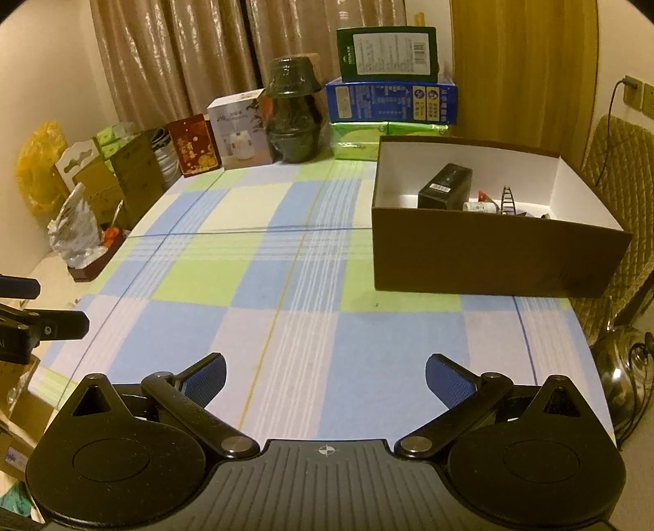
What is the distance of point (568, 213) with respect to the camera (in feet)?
1.294

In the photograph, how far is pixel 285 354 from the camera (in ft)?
1.077

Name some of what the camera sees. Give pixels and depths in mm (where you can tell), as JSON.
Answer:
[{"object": "small white bottle", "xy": [480, 206]}, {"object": "brown cardboard box", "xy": [490, 262], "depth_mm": 313}, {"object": "black box", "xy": [445, 186], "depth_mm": 394}, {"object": "checked tablecloth", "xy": [254, 278], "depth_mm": 429}]

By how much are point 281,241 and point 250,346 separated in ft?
0.663

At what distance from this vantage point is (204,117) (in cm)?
63.5

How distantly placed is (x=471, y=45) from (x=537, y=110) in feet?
0.911

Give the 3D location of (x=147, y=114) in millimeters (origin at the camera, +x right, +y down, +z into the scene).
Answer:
(-1174, -1116, 1544)

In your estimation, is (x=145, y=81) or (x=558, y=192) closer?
(x=558, y=192)

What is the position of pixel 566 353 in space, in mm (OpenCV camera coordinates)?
(280, 82, 268)

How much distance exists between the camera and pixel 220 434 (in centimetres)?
6.0

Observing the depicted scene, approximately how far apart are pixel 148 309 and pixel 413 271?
0.376m

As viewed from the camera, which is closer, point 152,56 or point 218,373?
point 218,373

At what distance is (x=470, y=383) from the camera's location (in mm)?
89

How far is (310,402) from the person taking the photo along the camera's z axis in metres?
0.284

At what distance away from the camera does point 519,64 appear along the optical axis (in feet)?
1.802

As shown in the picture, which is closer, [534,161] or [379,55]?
[534,161]

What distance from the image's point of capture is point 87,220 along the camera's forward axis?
39.56 inches

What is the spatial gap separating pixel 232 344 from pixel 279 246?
0.188 metres
